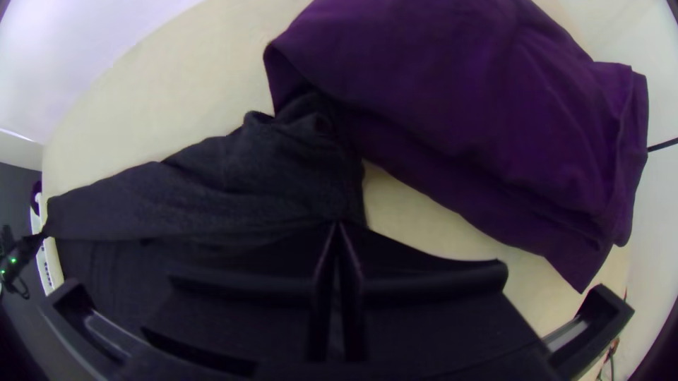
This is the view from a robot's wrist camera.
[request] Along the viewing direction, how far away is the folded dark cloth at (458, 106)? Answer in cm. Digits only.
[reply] 11.7
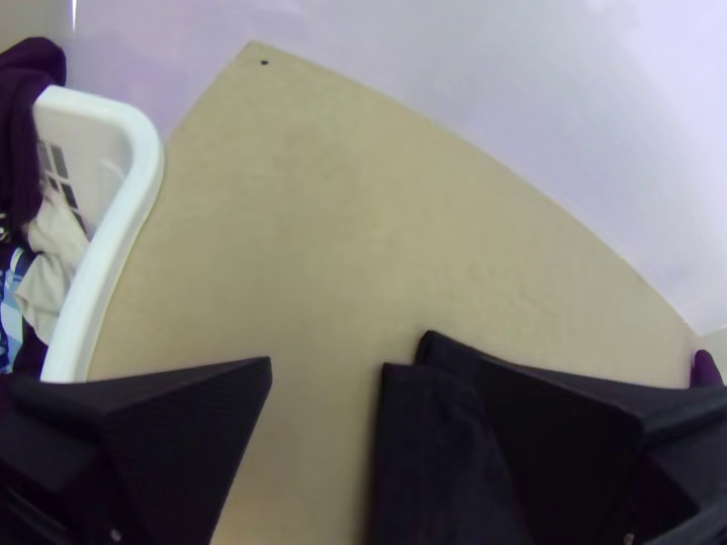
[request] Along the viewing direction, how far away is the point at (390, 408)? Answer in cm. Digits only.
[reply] 17.8
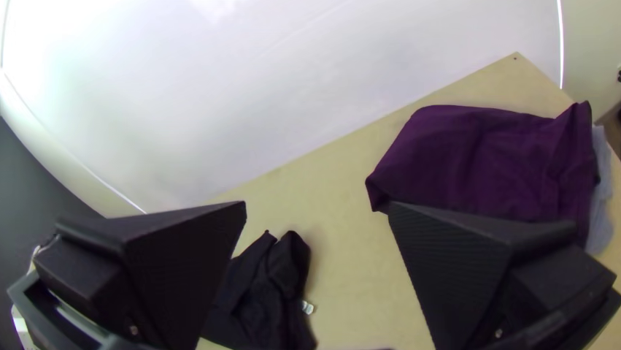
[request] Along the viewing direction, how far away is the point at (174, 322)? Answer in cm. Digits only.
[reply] 5.5
